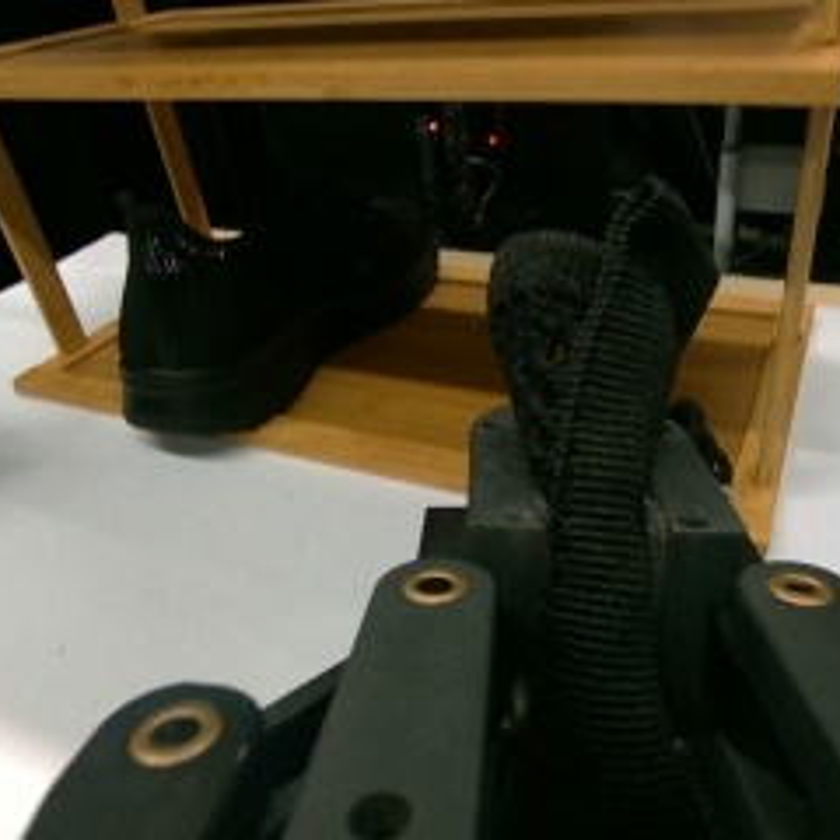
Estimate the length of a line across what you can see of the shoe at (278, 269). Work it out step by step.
Real size ≈ 13.3 cm
Edges: (278, 183), (278, 411)
Size in pixels = 411 − 183 = 228 px
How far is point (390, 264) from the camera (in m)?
0.504
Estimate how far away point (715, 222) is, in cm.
177.2
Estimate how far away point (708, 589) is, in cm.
8.0
